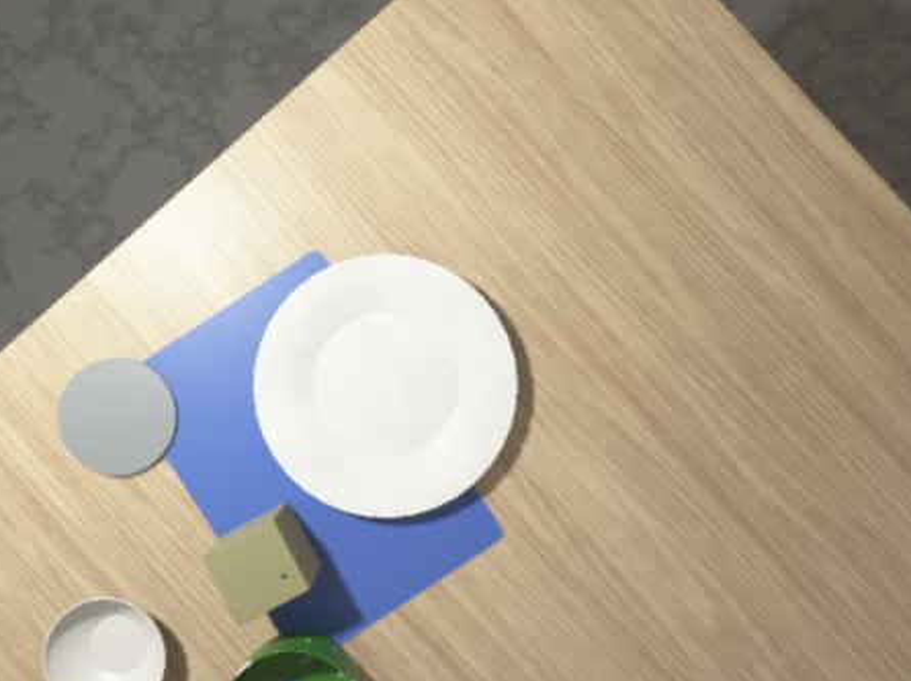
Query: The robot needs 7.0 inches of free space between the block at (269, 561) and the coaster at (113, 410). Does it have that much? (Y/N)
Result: N.
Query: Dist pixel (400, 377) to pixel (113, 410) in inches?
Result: 9.8
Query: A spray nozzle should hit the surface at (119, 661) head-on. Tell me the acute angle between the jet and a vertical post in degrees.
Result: 1
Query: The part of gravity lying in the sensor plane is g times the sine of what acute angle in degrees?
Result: 4
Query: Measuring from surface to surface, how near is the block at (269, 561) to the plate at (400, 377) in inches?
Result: 0.9
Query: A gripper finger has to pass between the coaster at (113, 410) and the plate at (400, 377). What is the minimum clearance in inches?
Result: 2.9
